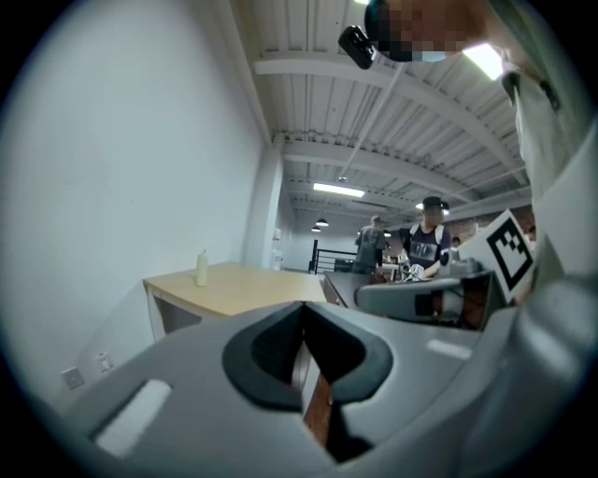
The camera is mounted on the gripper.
Seen from the camera, point (235, 153) lies at a depth of 1.26 meters.
From the camera's viewpoint, the farther of point (365, 111) and the cup near (201, 270) is point (365, 111).
Point (396, 146) lies at roughly 1.90 meters from the camera.
The depth gap between point (197, 150) and the farther point (377, 161) is 1.43 meters.
Point (219, 232) lies at roughly 1.22 meters from the camera.
